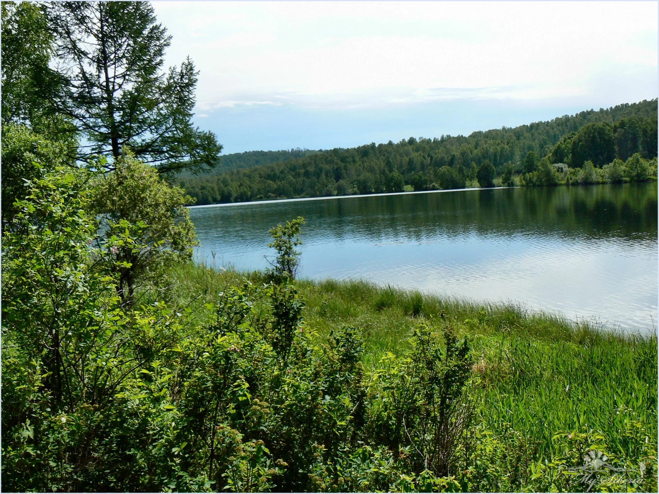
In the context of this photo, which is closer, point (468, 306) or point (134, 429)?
point (134, 429)

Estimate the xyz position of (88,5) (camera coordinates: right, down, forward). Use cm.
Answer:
(-706, -710, 1286)

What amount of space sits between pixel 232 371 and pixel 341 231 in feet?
103

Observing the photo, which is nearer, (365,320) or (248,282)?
(248,282)

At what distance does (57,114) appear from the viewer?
1474cm

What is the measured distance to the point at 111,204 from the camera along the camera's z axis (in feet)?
22.1

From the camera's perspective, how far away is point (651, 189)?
4919 cm

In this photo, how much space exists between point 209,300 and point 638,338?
790 cm

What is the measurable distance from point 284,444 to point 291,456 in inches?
3.5

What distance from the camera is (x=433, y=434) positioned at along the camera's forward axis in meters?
3.07

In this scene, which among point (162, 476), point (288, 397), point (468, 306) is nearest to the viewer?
point (162, 476)

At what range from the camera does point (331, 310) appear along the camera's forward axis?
938 centimetres

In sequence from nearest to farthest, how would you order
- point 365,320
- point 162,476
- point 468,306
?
point 162,476, point 365,320, point 468,306

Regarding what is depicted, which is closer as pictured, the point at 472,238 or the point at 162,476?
the point at 162,476

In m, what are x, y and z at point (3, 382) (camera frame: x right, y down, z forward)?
(-2.02, 0.84, 2.71)

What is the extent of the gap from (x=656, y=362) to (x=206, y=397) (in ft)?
18.2

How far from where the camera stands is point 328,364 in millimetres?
3209

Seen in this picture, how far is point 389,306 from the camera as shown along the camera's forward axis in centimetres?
1098

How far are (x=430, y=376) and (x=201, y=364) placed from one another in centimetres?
161

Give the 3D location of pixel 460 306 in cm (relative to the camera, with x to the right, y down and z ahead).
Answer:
(318, 144, 1064)

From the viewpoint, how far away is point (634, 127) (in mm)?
76562

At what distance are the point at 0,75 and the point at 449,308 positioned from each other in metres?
9.31

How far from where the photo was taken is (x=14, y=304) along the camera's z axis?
2.61m
